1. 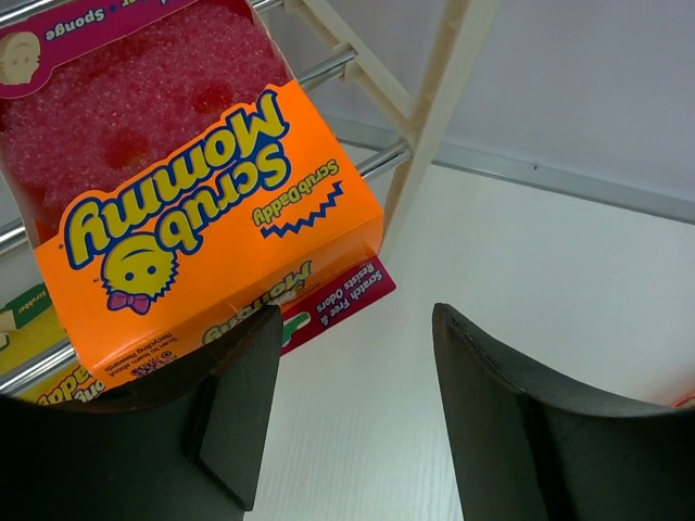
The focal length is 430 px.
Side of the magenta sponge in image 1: left.
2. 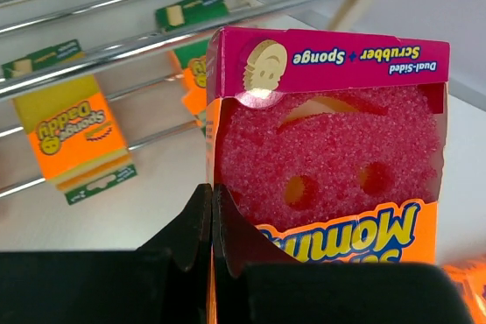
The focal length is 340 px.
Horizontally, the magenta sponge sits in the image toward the right.
